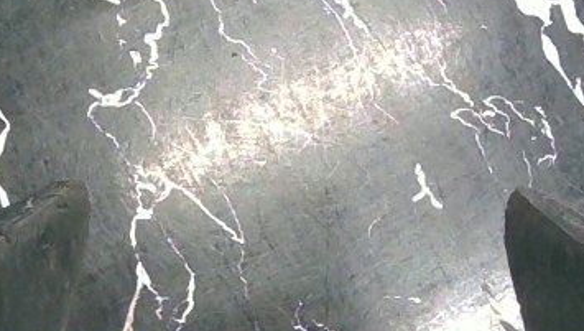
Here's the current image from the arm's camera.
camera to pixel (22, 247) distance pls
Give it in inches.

4.6 inches

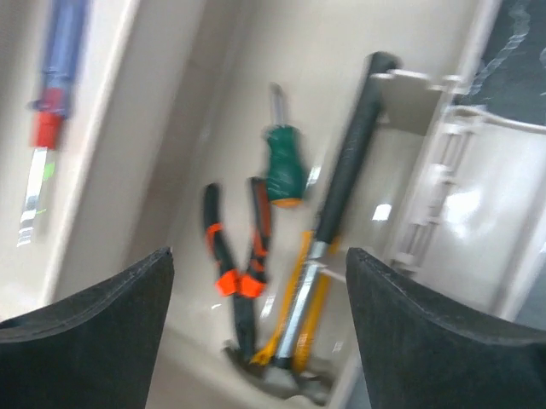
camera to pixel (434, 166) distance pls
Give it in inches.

6.5 inches

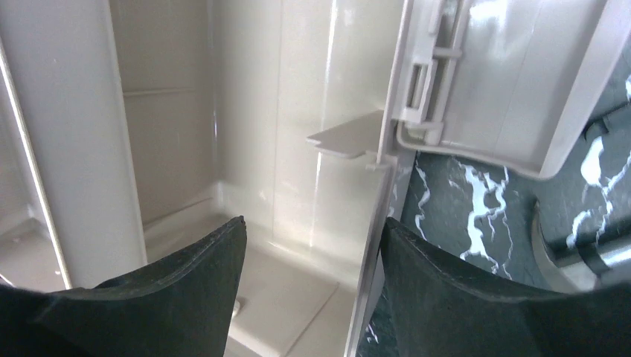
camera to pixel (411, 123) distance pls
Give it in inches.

4.4 inches

